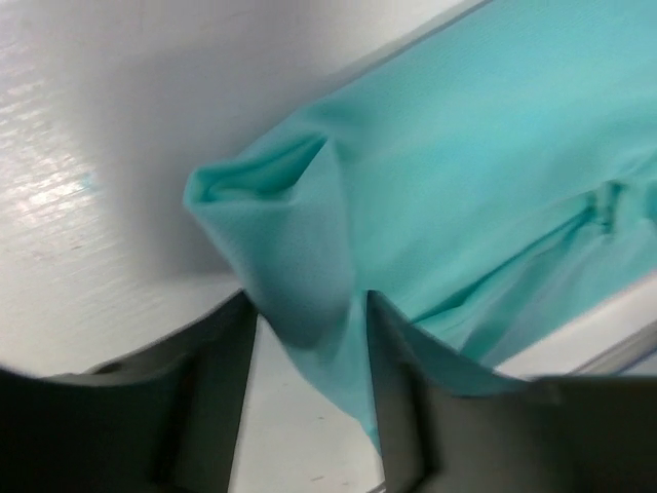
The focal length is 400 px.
Relative to the camera, the fabric seen at 473,184 sits at a depth of 6.8 inches.
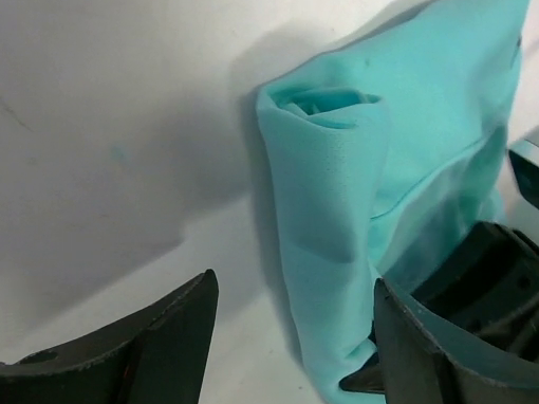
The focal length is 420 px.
Relative to the camera, the fabric seen at 384,132 sits at a depth of 6.4 inches.
